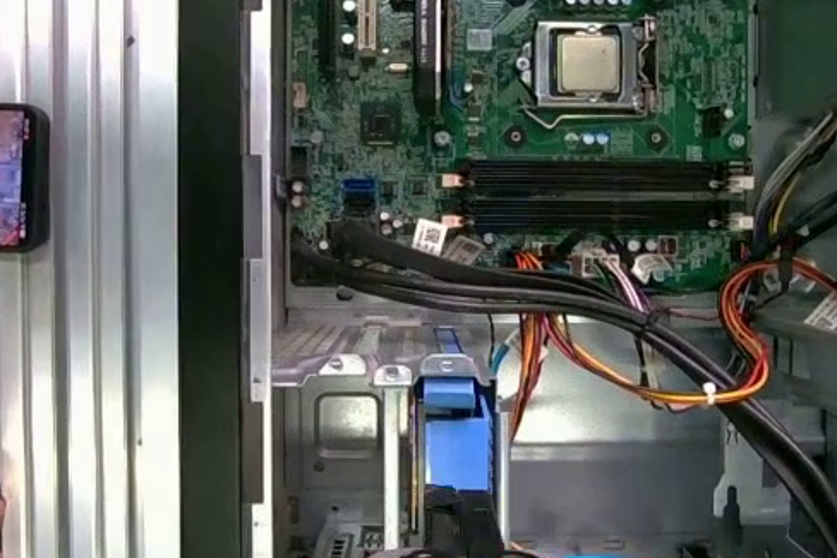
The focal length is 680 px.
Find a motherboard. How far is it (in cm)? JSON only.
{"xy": [523, 4], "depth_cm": 35.9}
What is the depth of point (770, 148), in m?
0.37
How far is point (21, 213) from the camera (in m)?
0.36
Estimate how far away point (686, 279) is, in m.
0.36
